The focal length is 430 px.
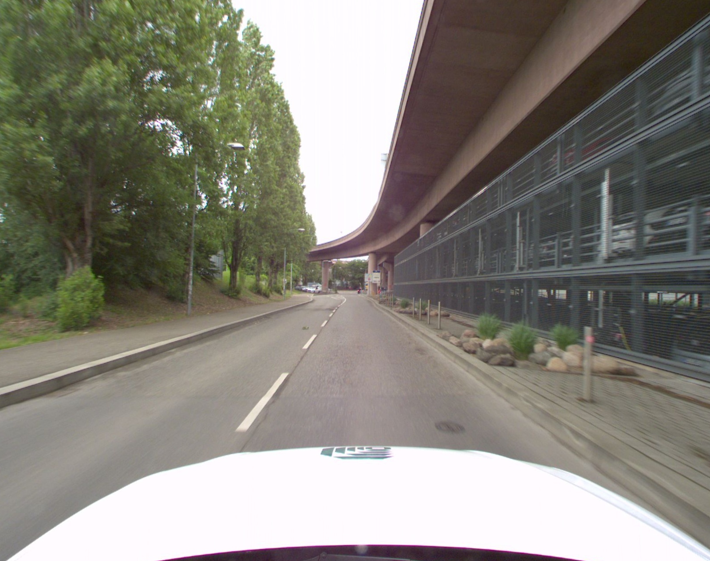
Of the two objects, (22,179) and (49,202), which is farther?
(49,202)

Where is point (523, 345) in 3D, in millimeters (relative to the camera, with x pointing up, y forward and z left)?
(-1293, 8779, -3418)

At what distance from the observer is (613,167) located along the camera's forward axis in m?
10.6

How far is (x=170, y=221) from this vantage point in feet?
64.7

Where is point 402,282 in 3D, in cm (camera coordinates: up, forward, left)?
(-33, 5268, -576)

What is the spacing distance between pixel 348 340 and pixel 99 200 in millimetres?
9754

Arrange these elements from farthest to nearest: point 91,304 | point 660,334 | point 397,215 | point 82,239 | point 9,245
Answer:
point 397,215 → point 9,245 → point 82,239 → point 91,304 → point 660,334

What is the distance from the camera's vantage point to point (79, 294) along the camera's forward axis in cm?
1352

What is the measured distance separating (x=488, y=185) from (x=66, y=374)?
16737mm

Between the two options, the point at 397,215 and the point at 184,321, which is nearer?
the point at 184,321

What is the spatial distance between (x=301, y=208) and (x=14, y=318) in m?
43.6

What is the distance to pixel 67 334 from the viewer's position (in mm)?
12394

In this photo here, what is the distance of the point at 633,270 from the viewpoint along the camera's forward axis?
875 centimetres

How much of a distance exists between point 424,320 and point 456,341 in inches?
318

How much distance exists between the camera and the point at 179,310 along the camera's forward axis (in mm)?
22930

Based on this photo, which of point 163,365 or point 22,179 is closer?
point 163,365

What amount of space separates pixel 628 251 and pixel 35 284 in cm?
2174

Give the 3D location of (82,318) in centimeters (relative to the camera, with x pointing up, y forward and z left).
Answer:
(-114, 1318, 842)

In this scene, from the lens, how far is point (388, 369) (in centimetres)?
783

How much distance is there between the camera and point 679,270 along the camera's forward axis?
8046mm

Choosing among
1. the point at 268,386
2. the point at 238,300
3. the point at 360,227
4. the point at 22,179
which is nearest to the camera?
the point at 268,386

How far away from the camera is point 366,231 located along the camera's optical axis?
76.0 metres

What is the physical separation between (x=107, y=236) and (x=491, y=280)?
52.5 ft
